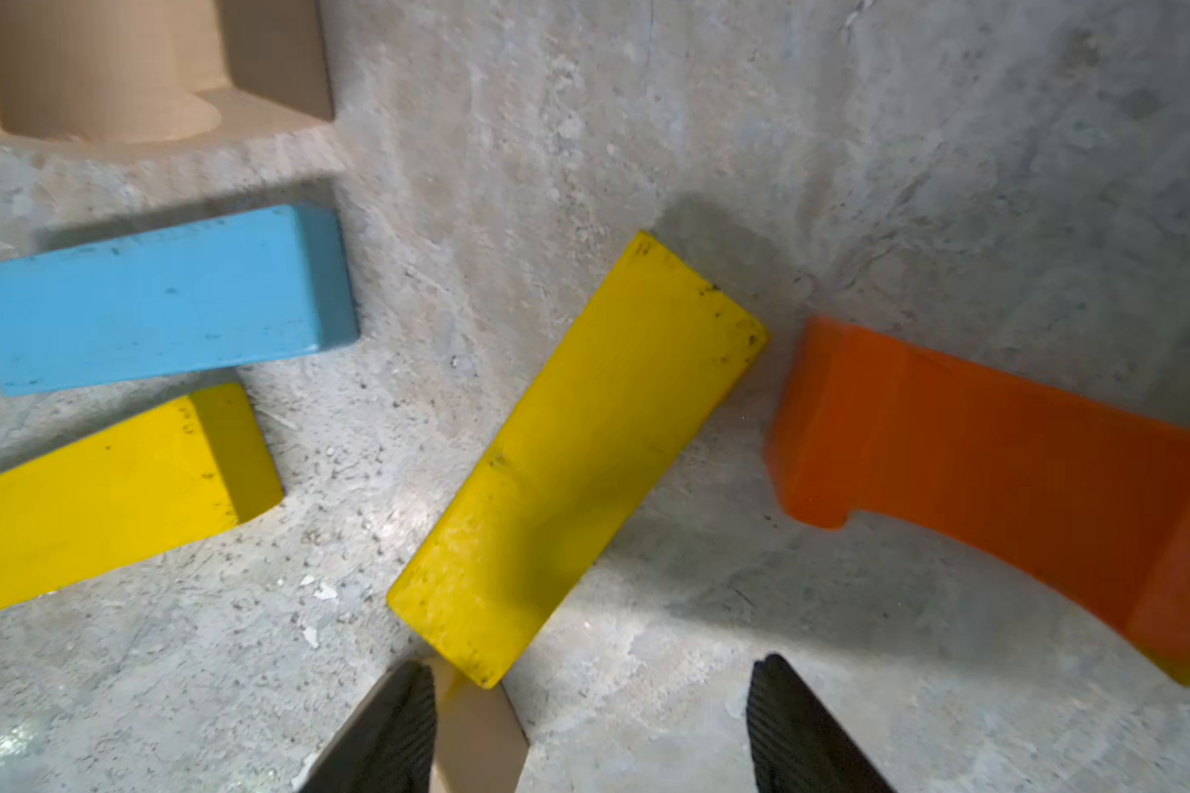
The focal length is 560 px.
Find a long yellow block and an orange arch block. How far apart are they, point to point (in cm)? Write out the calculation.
Long yellow block: pixel (661, 343), depth: about 10.1 cm
Orange arch block: pixel (1123, 507), depth: about 8.5 cm
Offset in the image plane: about 7.2 cm
Depth offset = 10.1 - 8.5 = 1.6 cm
Straight-line distance = sqrt(offset in the image plane^2 + depth offset^2) = sqrt(7.2^2 + 1.6^2) = 7.4 cm
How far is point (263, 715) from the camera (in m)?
0.149
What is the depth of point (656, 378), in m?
0.101
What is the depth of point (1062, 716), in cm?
11.4
